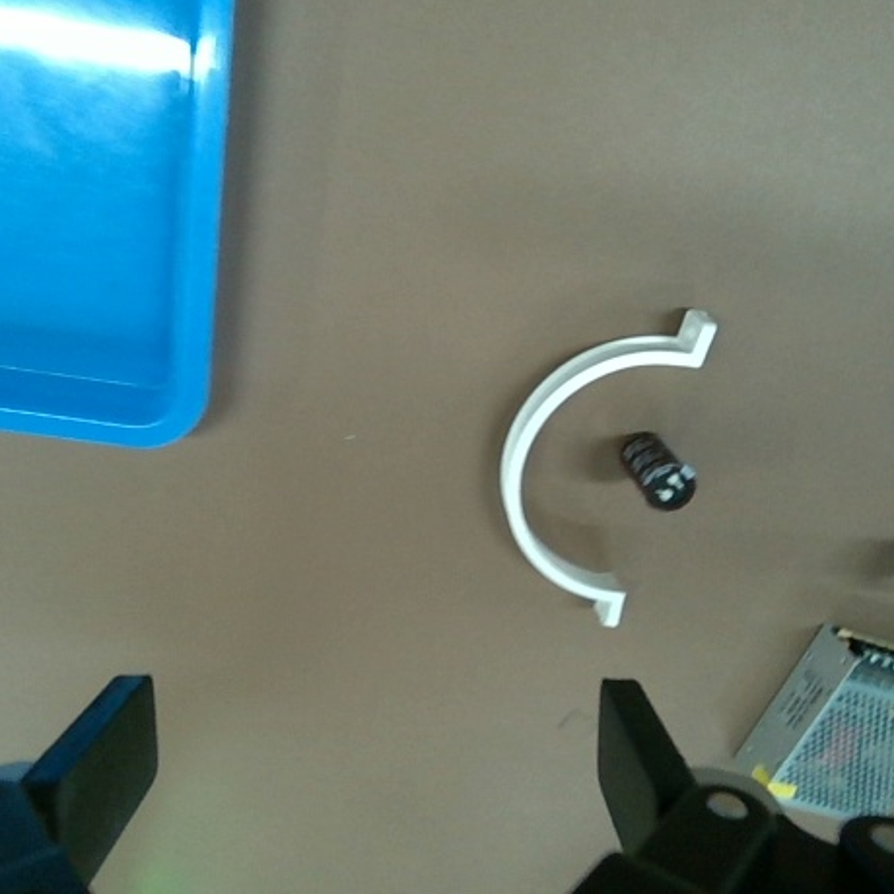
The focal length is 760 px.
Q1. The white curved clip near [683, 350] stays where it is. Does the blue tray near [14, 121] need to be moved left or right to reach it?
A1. right

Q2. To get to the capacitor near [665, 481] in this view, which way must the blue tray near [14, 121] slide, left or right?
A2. right

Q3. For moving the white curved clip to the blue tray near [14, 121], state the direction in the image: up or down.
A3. up

